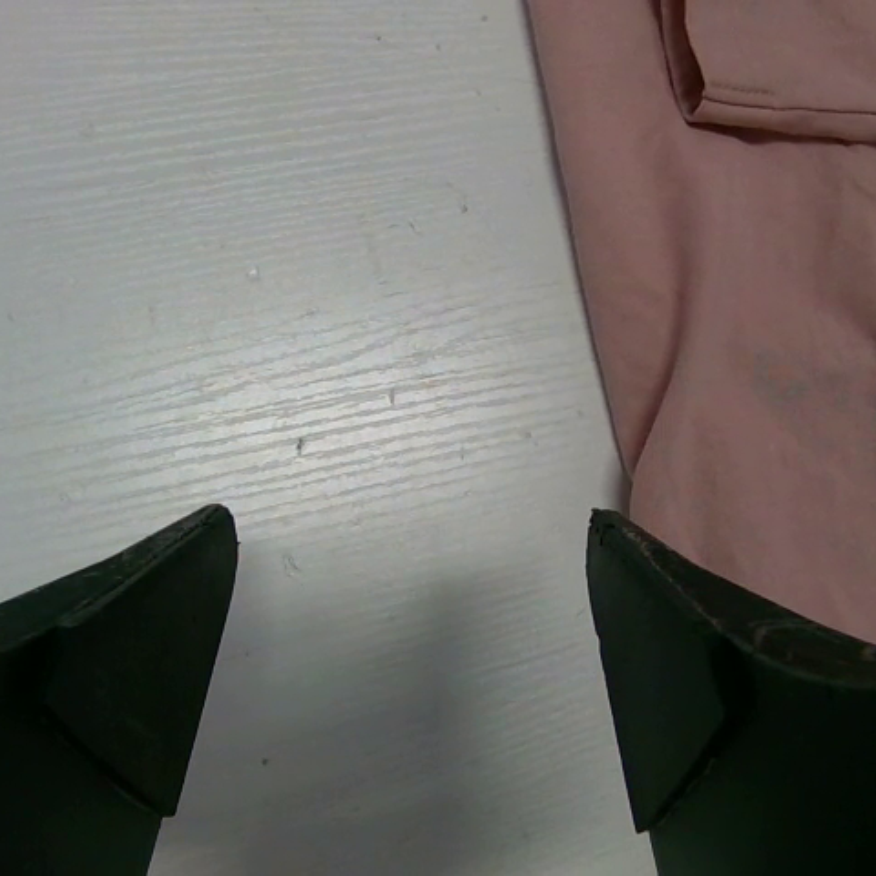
The lateral move that lines the hand up with the pink t-shirt seen at x=809, y=302 is five inches to the right.
Only counting the approach direction, the pink t-shirt seen at x=809, y=302 is forward of the fingertip plane by four inches.
